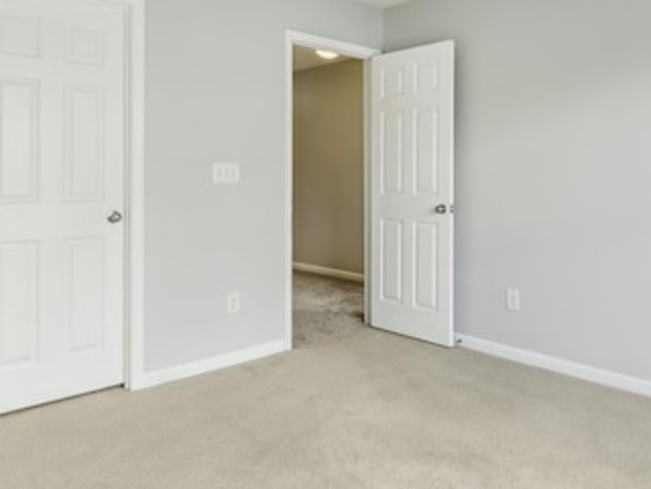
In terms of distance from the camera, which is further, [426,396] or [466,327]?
[466,327]

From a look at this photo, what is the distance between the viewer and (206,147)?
3266 mm

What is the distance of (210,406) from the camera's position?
292 cm

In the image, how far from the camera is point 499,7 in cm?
323

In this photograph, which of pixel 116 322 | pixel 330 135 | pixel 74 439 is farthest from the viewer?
pixel 330 135

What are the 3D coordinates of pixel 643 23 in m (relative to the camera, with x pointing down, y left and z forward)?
(-1.13, -1.64, 2.59)

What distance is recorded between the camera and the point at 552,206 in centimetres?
310

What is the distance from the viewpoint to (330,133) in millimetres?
6368

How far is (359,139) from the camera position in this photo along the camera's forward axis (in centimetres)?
600

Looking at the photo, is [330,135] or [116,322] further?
[330,135]

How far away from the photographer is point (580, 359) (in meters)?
3.07

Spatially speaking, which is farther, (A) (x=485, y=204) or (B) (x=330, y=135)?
(B) (x=330, y=135)

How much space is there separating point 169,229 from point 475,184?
1847 millimetres

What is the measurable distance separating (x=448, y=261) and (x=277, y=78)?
5.23ft

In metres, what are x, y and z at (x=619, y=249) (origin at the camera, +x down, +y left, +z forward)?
(0.03, -1.56, 2.83)

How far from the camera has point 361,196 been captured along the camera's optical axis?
19.8 ft

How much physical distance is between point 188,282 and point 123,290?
33cm

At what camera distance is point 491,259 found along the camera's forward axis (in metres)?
3.47

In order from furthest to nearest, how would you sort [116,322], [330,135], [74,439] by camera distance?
[330,135] → [116,322] → [74,439]

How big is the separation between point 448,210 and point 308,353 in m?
1.26

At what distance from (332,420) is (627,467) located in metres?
1.25

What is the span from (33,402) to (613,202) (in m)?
3.06

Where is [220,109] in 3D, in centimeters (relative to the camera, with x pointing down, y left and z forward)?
(-80, 59, 329)
